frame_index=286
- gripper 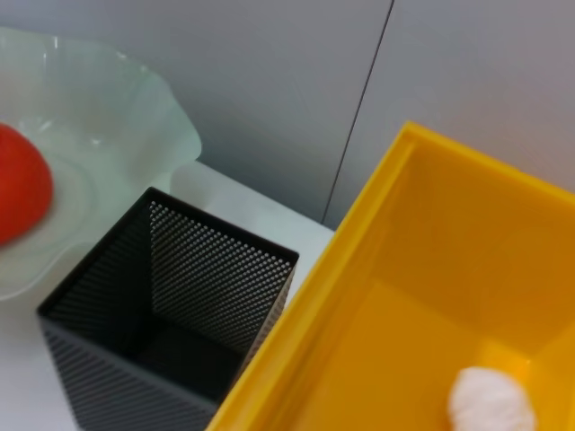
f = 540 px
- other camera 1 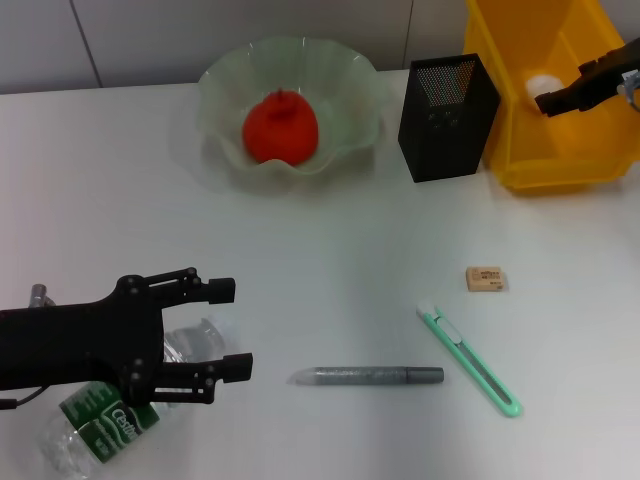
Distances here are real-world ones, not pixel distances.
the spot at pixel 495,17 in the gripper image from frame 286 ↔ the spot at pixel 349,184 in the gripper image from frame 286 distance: 16 cm
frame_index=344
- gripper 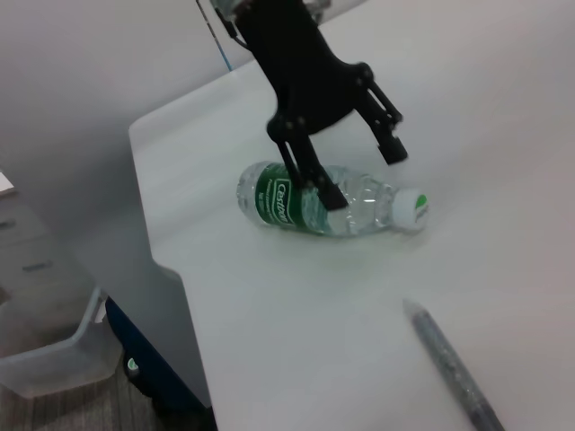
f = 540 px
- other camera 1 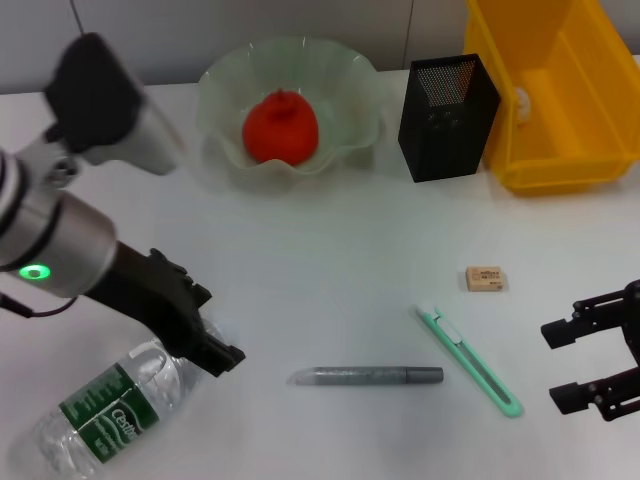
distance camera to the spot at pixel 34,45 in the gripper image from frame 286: 37 cm
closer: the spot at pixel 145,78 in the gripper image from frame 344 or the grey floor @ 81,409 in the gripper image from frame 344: the spot at pixel 145,78 in the gripper image from frame 344
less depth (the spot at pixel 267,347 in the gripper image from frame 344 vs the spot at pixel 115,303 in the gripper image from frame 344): the spot at pixel 267,347 in the gripper image from frame 344
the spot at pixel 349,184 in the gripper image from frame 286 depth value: 41 cm
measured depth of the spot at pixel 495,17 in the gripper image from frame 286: 29 cm
